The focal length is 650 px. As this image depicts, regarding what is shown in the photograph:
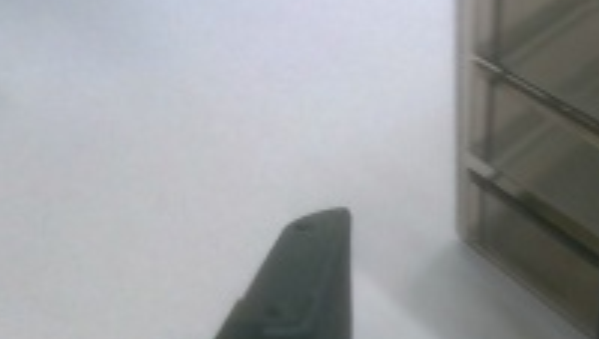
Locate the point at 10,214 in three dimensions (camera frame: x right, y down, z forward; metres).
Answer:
(-0.100, 0.017, 0.250)

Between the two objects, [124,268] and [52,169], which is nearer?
[124,268]

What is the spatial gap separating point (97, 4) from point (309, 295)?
0.966 feet

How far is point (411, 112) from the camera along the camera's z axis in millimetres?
250

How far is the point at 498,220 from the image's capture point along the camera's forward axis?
178 millimetres

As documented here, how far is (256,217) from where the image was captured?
0.745 ft

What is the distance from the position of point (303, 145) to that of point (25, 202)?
10.1cm

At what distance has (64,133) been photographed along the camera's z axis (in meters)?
0.276

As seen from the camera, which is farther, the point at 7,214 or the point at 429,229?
the point at 7,214

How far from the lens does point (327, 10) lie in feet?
0.999

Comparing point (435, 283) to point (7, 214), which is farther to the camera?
point (7, 214)

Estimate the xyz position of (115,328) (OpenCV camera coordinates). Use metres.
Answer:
(-0.055, 0.048, 0.207)

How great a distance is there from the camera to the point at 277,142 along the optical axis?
0.251 meters

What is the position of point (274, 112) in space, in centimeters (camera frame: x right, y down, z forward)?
(-0.9, -2.2, 26.3)

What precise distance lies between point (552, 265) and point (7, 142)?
0.214 meters

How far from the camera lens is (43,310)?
0.218 metres

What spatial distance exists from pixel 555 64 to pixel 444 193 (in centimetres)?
9.3

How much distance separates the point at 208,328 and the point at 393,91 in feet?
0.387

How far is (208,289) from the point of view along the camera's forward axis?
210 millimetres

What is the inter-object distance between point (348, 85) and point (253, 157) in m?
0.050

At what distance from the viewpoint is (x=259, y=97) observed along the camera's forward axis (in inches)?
10.62

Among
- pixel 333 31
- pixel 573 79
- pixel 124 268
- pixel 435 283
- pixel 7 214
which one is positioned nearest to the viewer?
pixel 573 79

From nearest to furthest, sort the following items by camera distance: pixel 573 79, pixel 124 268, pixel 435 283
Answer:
pixel 573 79
pixel 435 283
pixel 124 268
